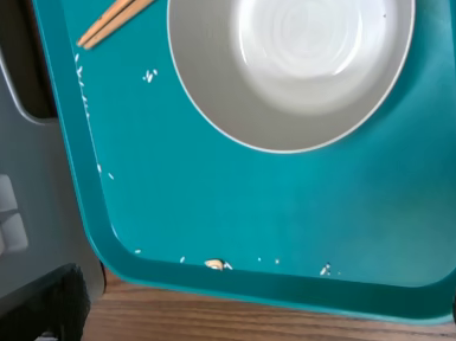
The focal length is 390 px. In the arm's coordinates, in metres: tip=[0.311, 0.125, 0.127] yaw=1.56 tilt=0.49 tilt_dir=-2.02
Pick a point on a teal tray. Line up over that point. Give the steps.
Teal tray: at (379, 205)
Where the gripper would land: (374, 159)
Offset right in the picture: about 0.004 m
Offset up in the picture: about -0.026 m
Picture right, in the arm's axes = (cos(yaw), sin(yaw)) = (cos(1.56), sin(1.56)) = (0.011, 1.000)
Picture up, in the arm's axes = (-sin(yaw), cos(yaw)) = (-1.000, 0.011)
Move = offset right * picture right + offset up * picture up = 0.004 * (0.011, 1.000) + (-0.026) * (-1.000, 0.011) = (0.026, 0.004) m
Target = tip + move = (0.311, 0.125) + (0.026, 0.004) = (0.337, 0.129) m
Length of the move = sqrt(0.026^2 + 0.004^2) = 0.026 m
Lined up before the move (within 0.02 m)? 0.026 >= 0.02, so no
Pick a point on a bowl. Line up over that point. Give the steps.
Bowl: at (291, 5)
Where the gripper would land: (374, 159)
Offset right in the picture: about -0.050 m
Offset up in the picture: about 0.083 m
Picture right, in the arm's axes = (cos(yaw), sin(yaw)) = (cos(1.56), sin(1.56)) = (0.011, 1.000)
Picture up, in the arm's axes = (-sin(yaw), cos(yaw)) = (-1.000, 0.011)
Move = offset right * picture right + offset up * picture up = -0.050 * (0.011, 1.000) + 0.083 * (-1.000, 0.011) = (-0.084, -0.049) m
Target = tip + move = (0.311, 0.125) + (-0.084, -0.049) = (0.227, 0.076) m
Length of the move = sqrt((-0.084)^2 + (-0.049)^2) = 0.097 m
Lined up before the move (within 0.02 m)? 0.097 >= 0.02, so no
